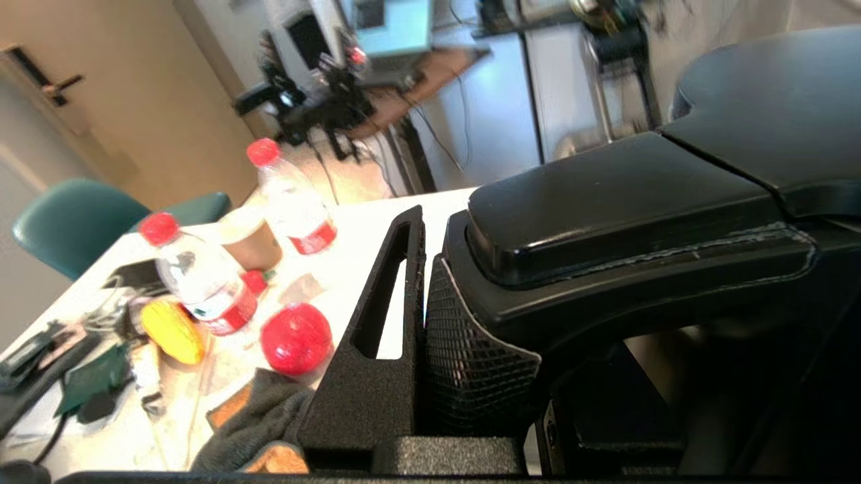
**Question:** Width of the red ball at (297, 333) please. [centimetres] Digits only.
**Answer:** 7.5

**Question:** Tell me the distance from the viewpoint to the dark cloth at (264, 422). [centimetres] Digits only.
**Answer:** 43.6

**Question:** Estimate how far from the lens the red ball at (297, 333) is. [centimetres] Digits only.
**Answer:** 47.2

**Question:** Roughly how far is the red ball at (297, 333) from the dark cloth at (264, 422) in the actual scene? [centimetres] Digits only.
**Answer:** 9.3

